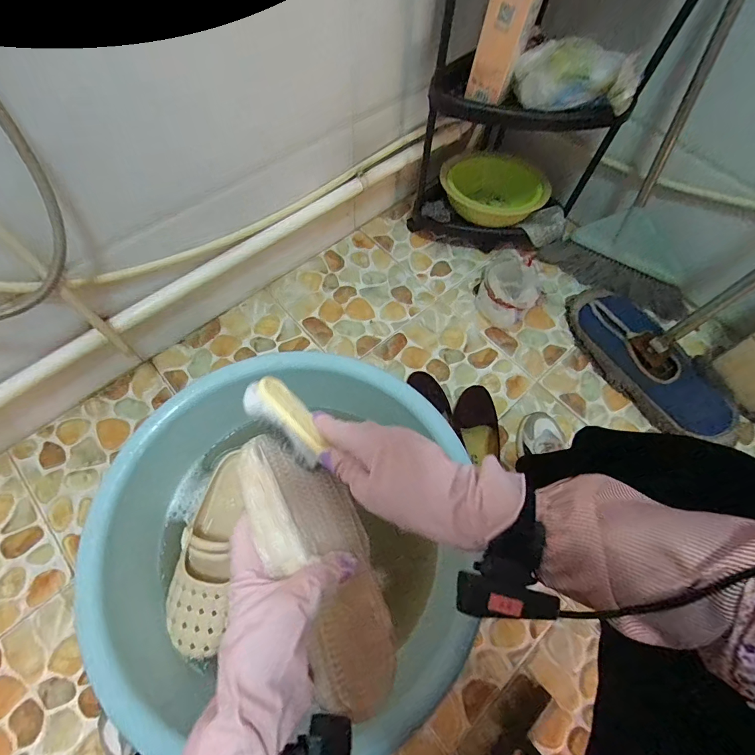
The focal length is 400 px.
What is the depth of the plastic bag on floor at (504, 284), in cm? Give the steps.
Edges: (508, 250), (508, 328)
Actual size: about 19.0 cm
Apparent size = 328 - 250 = 78 px
Depth = focal length * actual size / apparent size = 400 * 19.0 / 78 = 97.4 cm
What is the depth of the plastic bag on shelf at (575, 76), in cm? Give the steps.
Edges: (513, 72), (639, 80)
Actual size: about 20.9 cm
Apparent size = sqrt((639 - 513)^2 + (80 - 72)^2) = 126 px
Depth = focal length * actual size / apparent size = 400 * 20.9 / 126 = 66.3 cm
